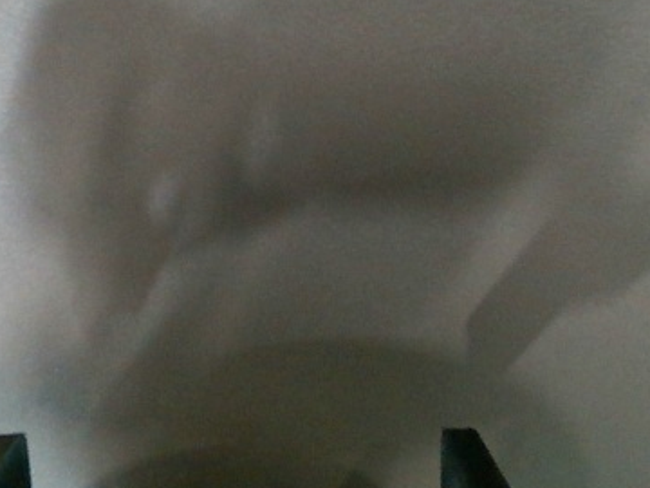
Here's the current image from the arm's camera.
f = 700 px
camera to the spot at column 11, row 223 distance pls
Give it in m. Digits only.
0.152

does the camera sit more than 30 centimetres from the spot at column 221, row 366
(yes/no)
No.

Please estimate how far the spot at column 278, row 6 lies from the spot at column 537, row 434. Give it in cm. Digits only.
12.7

